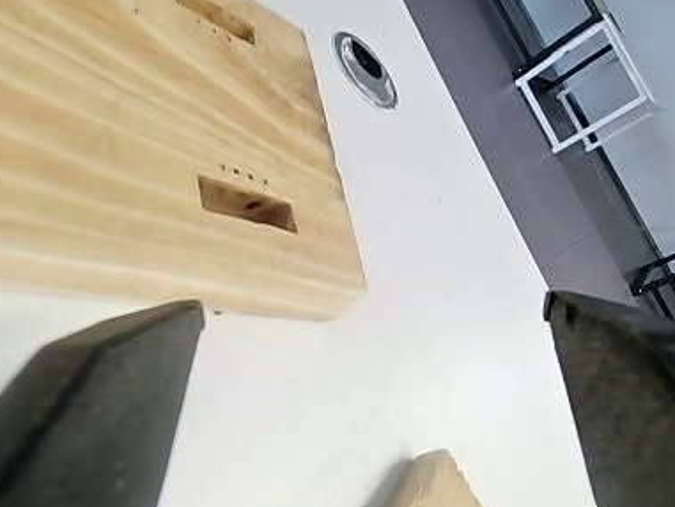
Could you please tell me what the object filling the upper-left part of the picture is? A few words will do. A wooden board with rectangular slots
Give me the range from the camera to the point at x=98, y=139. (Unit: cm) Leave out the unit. 14.9
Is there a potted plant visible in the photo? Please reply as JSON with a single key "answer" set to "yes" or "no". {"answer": "no"}
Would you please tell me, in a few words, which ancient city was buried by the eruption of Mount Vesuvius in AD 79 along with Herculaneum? Pompeii
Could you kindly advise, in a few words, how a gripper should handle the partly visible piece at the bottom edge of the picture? Grip its opposite sides gently but firmly
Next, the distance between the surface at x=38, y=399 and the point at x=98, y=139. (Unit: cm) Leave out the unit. 9.9
